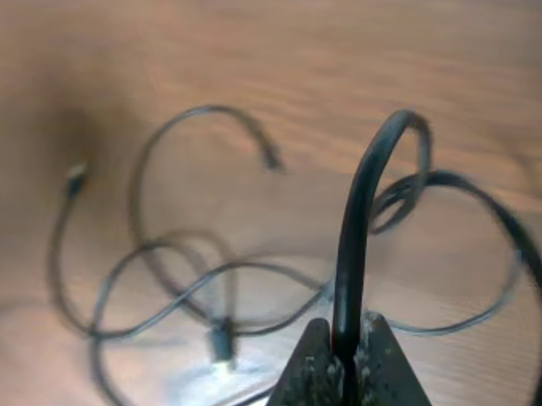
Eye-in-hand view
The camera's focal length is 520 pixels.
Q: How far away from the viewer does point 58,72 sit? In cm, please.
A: 57.5 cm.
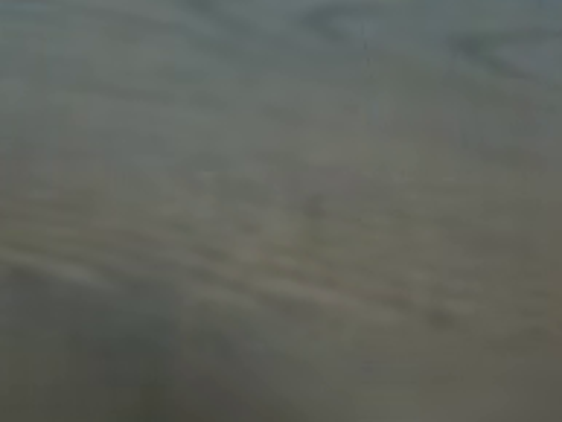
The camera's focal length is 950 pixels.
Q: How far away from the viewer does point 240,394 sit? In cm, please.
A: 46.9 cm.
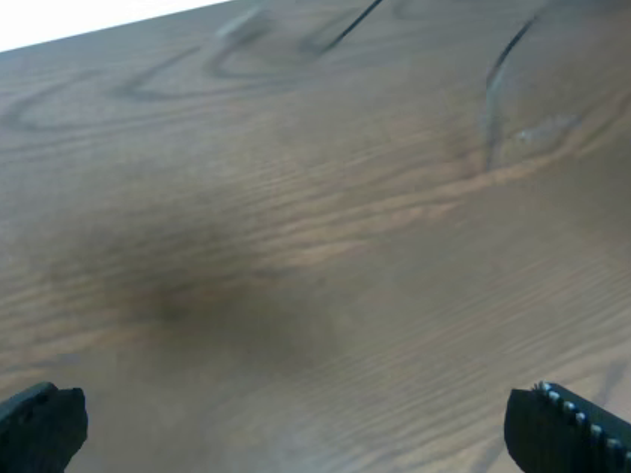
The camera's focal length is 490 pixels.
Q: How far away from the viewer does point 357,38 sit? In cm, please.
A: 56.0 cm.
